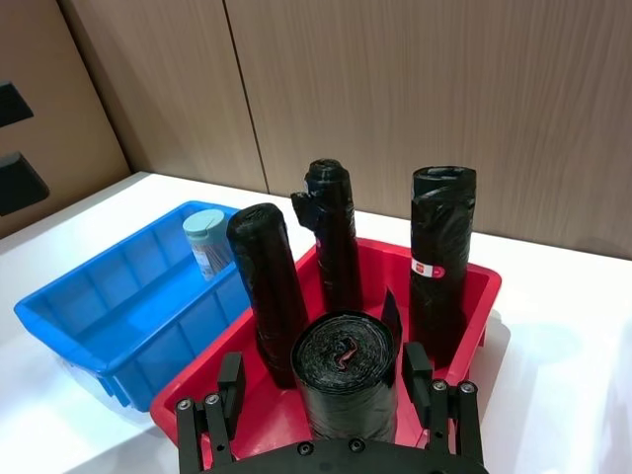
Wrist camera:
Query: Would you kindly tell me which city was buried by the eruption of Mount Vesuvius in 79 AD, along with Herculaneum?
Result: Pompeii
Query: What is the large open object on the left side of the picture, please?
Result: A blue plastic bin
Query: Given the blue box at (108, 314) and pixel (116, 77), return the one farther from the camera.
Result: Pixel (116, 77).
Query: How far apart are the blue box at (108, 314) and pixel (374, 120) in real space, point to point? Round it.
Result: Around 16 inches.
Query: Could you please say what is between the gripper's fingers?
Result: A roll of black plastic bags
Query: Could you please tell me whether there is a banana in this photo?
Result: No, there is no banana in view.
